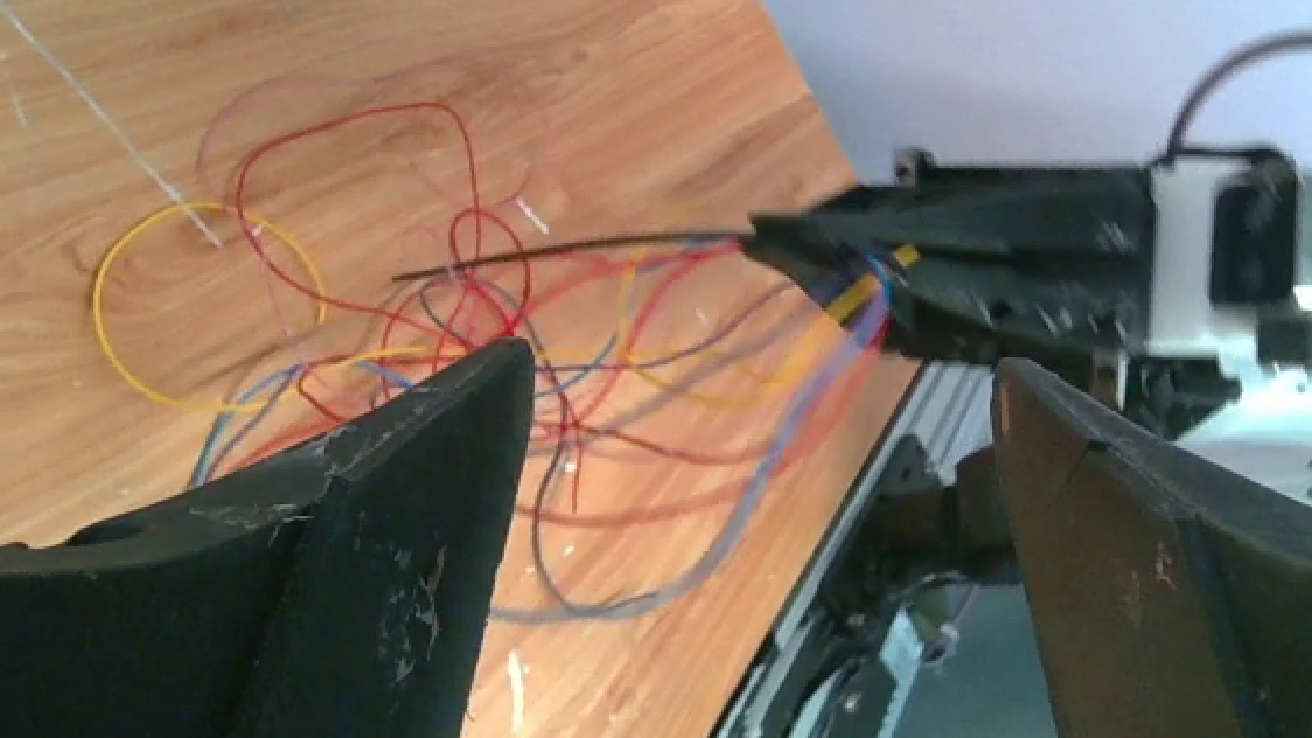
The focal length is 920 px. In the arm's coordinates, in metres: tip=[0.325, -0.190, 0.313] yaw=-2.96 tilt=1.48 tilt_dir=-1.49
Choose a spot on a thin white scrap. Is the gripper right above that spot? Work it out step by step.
Thin white scrap: at (517, 669)
Where the gripper would land: (148, 596)
Error right in the picture ≈ 0.166 m
Error up in the picture ≈ -0.004 m
Picture right, in the arm's axes = (cos(yaw), sin(yaw)) = (cos(-2.96), sin(-2.96)) = (-0.984, -0.181)
Picture up, in the arm's axes = (-sin(yaw), cos(yaw)) = (0.181, -0.984)
Move = error right × picture right + error up × picture up = 0.166 × (-0.984, -0.181) + (-0.004) × (0.181, -0.984) = (-0.164, -0.026) m
Goal = tip + move = (0.325, -0.190) + (-0.164, -0.026) = (0.161, -0.216) m
Distance to move = √((-0.164)² + (-0.026)²) = 0.166 m
Lined up (within 0.02 m)? 0.166 ≥ 0.02, so no
